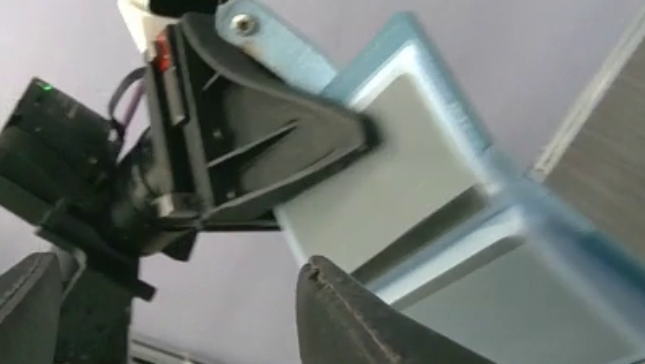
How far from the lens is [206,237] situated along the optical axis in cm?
76.6

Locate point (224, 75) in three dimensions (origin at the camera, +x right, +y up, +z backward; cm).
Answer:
(-4.2, 4.6, -29.7)

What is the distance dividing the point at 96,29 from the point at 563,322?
0.536 metres

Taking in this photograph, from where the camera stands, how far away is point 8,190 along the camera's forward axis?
36.1 cm

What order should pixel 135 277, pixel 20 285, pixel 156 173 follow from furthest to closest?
pixel 135 277 > pixel 156 173 > pixel 20 285

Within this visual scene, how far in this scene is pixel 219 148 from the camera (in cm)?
30.4

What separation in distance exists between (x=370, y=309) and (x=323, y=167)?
158 mm

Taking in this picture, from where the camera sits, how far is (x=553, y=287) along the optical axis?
0.788 feet

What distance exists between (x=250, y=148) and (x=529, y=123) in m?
0.558

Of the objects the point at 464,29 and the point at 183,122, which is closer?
the point at 183,122

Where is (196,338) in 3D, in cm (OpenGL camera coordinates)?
(-15.0, -18.6, -81.8)

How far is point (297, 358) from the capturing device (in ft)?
2.819

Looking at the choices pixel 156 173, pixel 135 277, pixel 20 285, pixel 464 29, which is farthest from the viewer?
pixel 464 29

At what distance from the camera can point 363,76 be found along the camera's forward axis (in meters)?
0.262

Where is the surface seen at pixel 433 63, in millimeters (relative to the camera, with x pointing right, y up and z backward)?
(35, 39, -243)

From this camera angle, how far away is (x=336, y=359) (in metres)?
0.112

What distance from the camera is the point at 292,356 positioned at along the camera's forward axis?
33.71 inches

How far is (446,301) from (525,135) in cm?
57.1

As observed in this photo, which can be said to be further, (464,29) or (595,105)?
(464,29)

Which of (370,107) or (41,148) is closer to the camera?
(370,107)

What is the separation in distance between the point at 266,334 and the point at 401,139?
0.621 metres

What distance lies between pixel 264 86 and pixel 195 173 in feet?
0.168

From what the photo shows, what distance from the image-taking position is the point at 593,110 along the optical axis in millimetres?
684
